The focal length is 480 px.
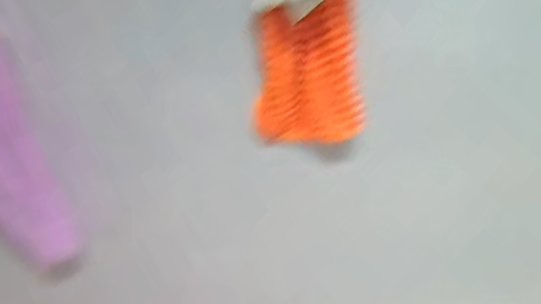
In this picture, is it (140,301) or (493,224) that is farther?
(140,301)

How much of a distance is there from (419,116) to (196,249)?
1.676 feet

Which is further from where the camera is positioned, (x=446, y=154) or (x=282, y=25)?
(x=446, y=154)

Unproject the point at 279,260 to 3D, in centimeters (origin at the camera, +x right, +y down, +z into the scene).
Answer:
(1.8, 22.6, 99.4)

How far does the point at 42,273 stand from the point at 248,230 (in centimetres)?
39.4

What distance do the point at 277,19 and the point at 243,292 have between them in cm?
66.9

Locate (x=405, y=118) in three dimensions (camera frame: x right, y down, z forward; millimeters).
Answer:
(211, -53, 756)

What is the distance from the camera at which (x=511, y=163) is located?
0.82 metres

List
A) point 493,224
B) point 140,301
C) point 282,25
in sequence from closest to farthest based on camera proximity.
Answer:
point 282,25, point 493,224, point 140,301

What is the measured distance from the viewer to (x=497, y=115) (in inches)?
30.74

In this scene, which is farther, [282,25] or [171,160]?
[171,160]

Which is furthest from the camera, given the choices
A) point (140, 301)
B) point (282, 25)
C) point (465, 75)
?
point (140, 301)

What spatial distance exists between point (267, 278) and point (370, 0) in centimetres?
63.3

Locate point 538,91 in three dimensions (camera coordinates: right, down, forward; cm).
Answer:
(41.9, -9.5, 76.8)

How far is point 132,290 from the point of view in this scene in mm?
956

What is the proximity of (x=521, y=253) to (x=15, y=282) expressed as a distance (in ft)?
3.00

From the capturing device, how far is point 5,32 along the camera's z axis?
0.46m

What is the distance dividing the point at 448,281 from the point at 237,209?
430 mm

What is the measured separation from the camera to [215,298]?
1025mm

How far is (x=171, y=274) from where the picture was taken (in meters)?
0.98

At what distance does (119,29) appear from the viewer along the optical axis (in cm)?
54.3

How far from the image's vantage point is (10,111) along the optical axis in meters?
0.70

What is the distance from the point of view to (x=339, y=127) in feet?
2.10
